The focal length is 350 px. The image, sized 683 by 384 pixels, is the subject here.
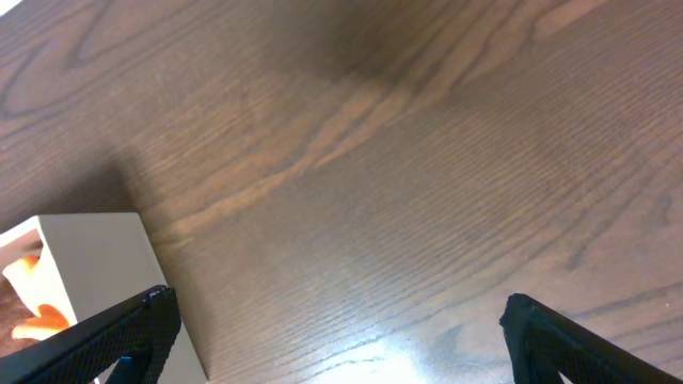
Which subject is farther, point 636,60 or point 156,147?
point 156,147

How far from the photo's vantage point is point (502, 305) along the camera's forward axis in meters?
0.29

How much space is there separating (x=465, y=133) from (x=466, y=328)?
168 mm

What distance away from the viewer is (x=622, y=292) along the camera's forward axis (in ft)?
0.90

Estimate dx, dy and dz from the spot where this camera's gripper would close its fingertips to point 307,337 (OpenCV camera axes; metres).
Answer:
(-0.028, 0.101, 0.225)

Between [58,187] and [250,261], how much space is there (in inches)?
9.46

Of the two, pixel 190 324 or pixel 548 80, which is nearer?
pixel 548 80

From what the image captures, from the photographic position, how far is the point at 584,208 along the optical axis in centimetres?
28.2

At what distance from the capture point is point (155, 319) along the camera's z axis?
0.09 metres

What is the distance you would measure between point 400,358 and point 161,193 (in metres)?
0.28

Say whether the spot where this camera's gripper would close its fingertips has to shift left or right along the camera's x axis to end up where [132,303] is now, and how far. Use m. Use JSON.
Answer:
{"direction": "left", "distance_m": 0.049}

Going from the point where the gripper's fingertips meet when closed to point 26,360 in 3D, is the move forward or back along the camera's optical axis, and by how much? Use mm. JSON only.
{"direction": "back", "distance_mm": 34}

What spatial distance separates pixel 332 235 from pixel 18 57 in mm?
420

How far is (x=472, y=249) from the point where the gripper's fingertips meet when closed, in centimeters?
23.3

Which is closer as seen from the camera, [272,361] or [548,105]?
[548,105]

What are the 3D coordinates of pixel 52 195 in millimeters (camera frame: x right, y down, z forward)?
(-316, 6, 379)

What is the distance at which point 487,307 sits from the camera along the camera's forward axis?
29.2 centimetres

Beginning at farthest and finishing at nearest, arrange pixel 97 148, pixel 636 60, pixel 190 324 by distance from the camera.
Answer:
1. pixel 97 148
2. pixel 190 324
3. pixel 636 60

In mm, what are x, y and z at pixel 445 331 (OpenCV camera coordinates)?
(92, 121, 298)

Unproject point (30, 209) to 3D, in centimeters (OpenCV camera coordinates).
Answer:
(-34.5, 2.1, 38.4)

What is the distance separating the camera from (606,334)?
274mm

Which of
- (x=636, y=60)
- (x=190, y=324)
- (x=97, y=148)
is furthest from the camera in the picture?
(x=97, y=148)

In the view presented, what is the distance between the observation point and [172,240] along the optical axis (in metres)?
0.35

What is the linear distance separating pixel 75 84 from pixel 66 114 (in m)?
0.04

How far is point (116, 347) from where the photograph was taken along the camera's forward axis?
7.1 centimetres

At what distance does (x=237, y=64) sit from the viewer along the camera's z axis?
1.139ft

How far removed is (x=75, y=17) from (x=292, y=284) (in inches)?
15.16
